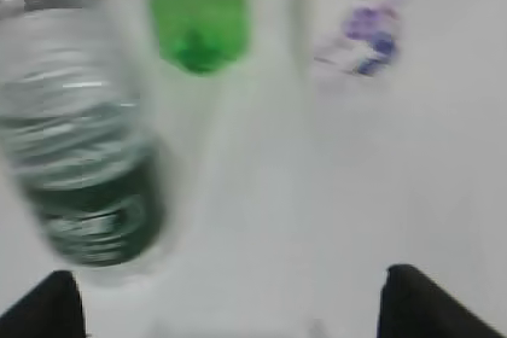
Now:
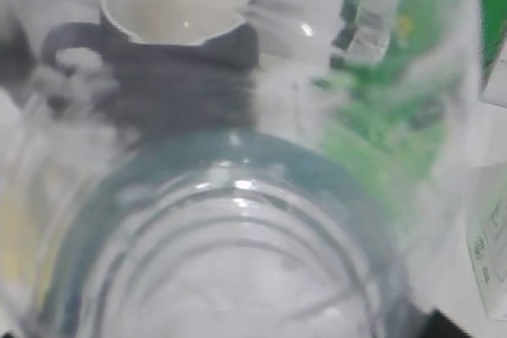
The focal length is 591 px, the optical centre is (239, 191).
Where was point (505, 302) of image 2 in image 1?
[308, 75]
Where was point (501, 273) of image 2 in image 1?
[301, 52]
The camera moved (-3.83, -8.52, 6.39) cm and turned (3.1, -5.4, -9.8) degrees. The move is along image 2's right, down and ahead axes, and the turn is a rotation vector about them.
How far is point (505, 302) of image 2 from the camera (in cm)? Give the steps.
Match in image 1: (308, 75)
Lens distortion: small
Corrected for the turn = (308, 75) rotated by (-3.1, 5.4, 9.8) degrees = (380, 124)
Parallax in y = 124 - 302 = -178 px
Pixels from centre = 124 - 191 = -67 px
Depth = (focal length * move down - pixels from centre * move ahead) / parallax = (591 * (-8.52) - (-67) * 6.39) / (-178) = (-5035.32 - (-428.13)) / (-178) = -4607.19 / (-178) = 25.9 cm
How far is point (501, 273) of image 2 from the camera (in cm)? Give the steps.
Match in image 1: (301, 52)
Lens distortion: small
Corrected for the turn = (301, 52) rotated by (-3.1, 5.4, 9.8) degrees = (377, 101)
Parallax in y = 101 - 273 = -172 px
Pixels from centre = 101 - 191 = -90 px
Depth = (focal length * move down - pixels from centre * move ahead) / parallax = (591 * (-8.52) - (-90) * 6.39) / (-172) = (-5035.32 - (-575.1)) / (-172) = -4460.22 / (-172) = 25.9 cm
